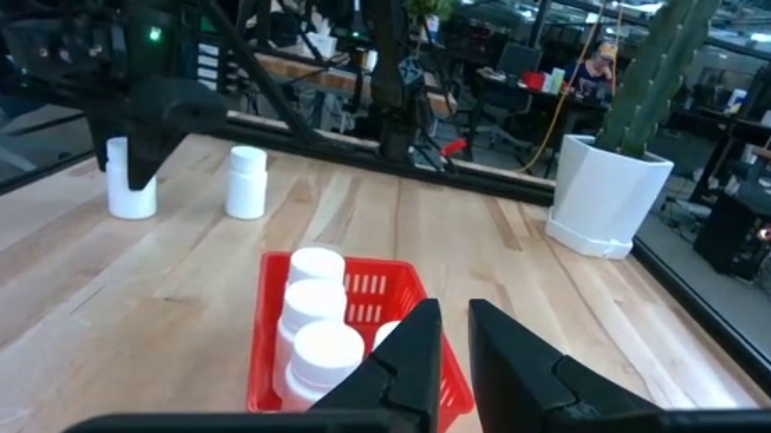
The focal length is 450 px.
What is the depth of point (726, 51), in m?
3.534
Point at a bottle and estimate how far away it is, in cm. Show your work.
Location: (330, 345)
Endpoints: (285, 391), (349, 327)
Span in the image = sqrt((349 - 285)^2 + (391 - 327)^2) = 91 px
True span ≈ 4.5 cm
Distance = focal length * true span / span in the image = 450 * 4.5 / 91 = 22.3 cm
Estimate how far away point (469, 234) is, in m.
0.598
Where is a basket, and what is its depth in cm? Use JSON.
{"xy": [385, 289], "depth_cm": 35.8}
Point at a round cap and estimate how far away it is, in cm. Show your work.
Location: (317, 263)
Endpoints: (291, 265), (345, 266)
Span in the image = sqrt((345 - 291)^2 + (266 - 265)^2) = 54 px
True span ≈ 3.5 cm
Distance = focal length * true span / span in the image = 450 * 3.5 / 54 = 29.2 cm
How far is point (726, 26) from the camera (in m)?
3.526
